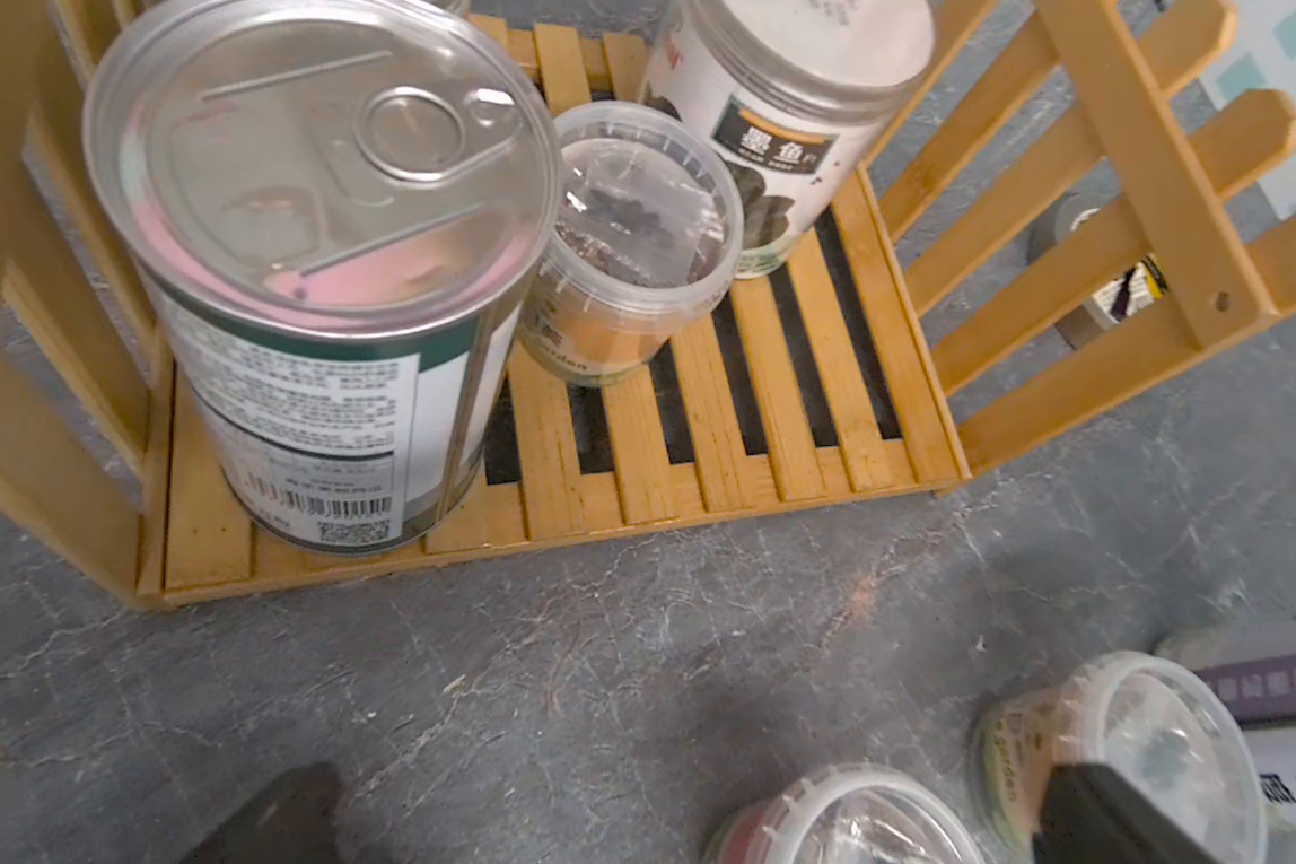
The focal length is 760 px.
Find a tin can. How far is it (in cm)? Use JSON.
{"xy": [795, 43], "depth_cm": 22.2}
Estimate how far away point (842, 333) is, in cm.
31.9
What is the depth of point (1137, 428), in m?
0.390
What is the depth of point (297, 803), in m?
0.094
